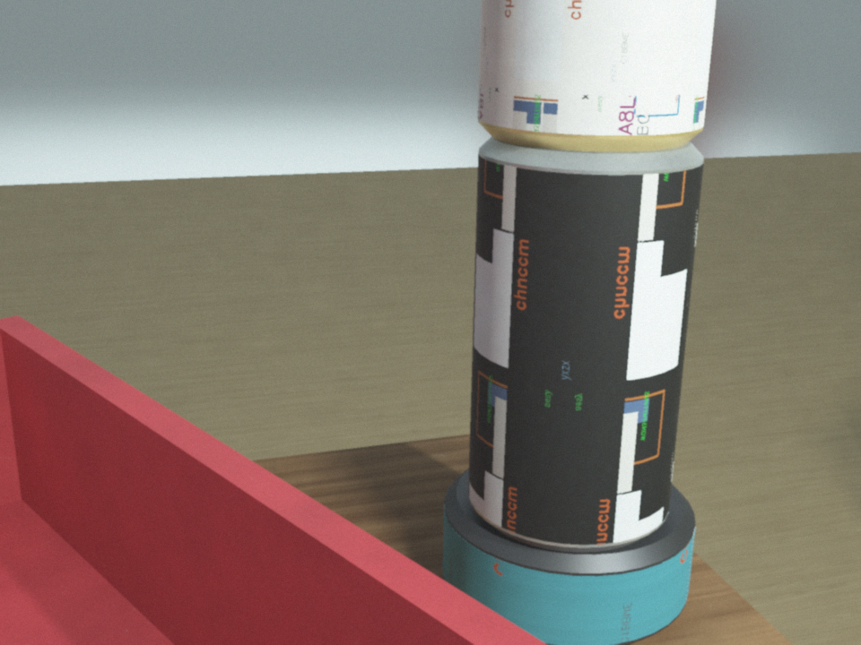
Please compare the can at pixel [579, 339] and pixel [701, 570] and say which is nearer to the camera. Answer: The can at pixel [579, 339].
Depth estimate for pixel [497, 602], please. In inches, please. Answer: 12.5 inches.
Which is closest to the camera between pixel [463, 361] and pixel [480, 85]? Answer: Pixel [480, 85].
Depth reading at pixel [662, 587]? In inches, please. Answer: 12.5 inches.
